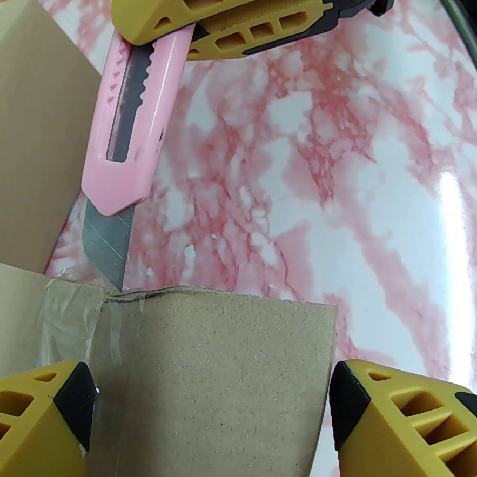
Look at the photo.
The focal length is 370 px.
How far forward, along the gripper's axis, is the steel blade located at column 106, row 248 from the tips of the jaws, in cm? I'd say 3.2 centimeters.
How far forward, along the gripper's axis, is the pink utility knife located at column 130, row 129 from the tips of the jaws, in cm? I'd say 4.5 centimeters.
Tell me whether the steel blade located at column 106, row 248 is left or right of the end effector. Left, I think.
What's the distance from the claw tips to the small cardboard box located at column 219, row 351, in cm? roughly 1.0 centimeters
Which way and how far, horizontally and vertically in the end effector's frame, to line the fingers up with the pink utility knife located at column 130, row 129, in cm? The gripper should go 1.7 centimeters to the left and 5.3 centimeters up.
